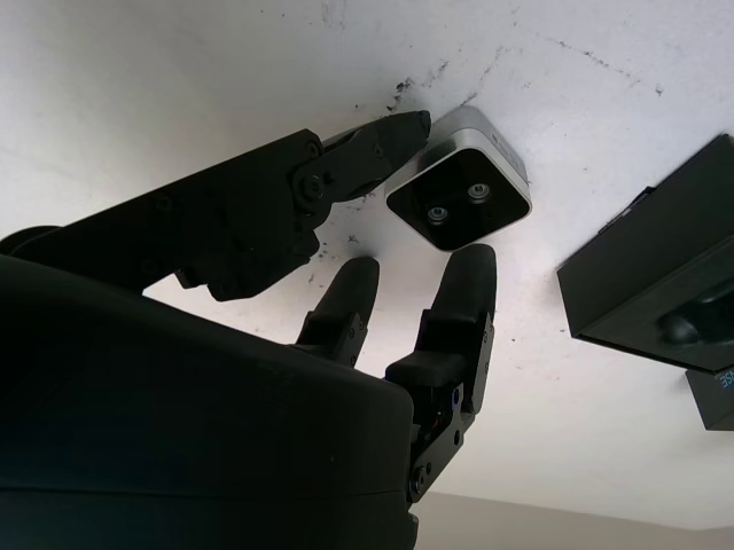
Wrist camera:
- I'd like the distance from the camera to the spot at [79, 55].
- 15 cm.
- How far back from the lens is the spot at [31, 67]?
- 15 cm.
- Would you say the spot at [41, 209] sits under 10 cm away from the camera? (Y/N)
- N.
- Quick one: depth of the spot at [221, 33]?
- 14 cm.
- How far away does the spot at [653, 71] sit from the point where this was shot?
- 14 cm.
